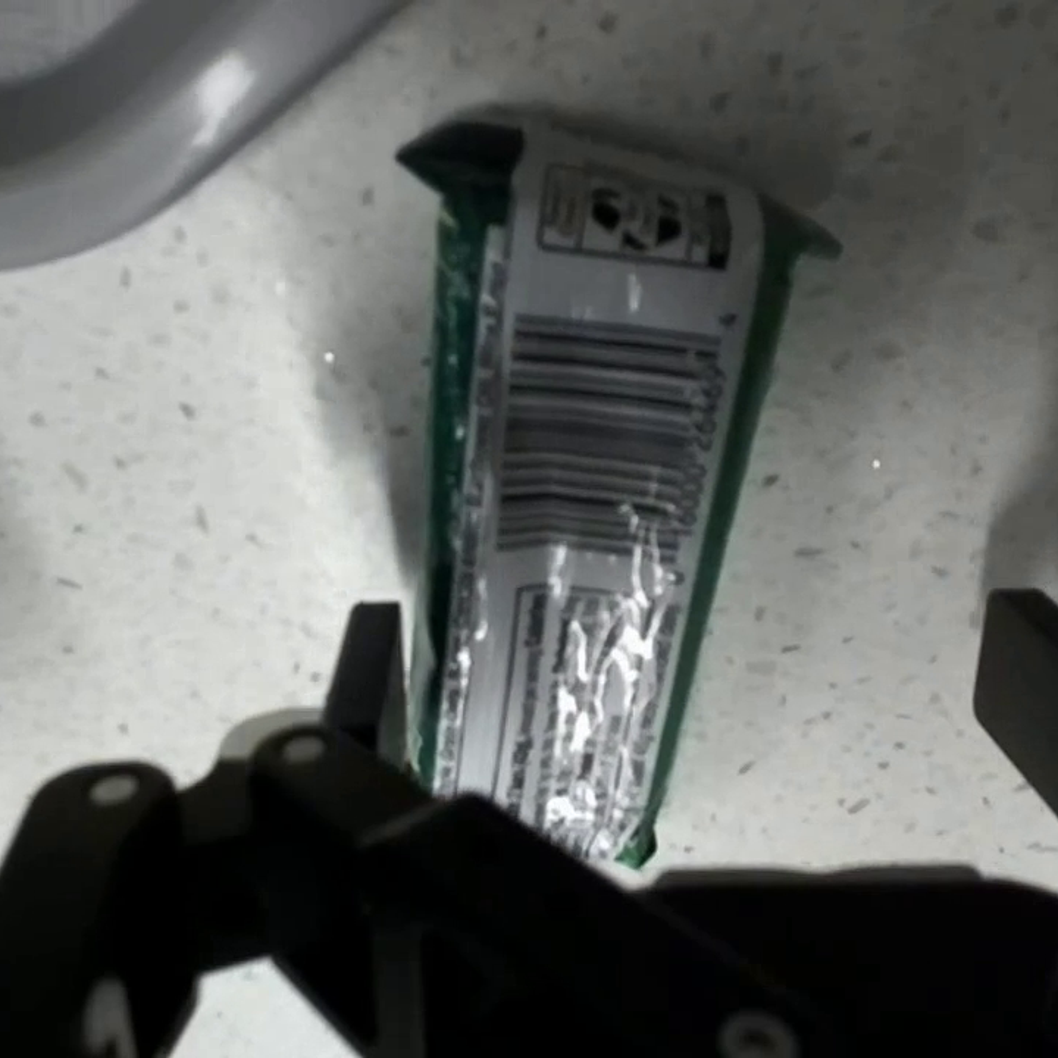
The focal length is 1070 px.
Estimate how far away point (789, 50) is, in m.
0.134
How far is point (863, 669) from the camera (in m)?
0.178
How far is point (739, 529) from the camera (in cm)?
16.6
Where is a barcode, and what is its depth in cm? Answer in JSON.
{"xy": [614, 387], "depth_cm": 13.3}
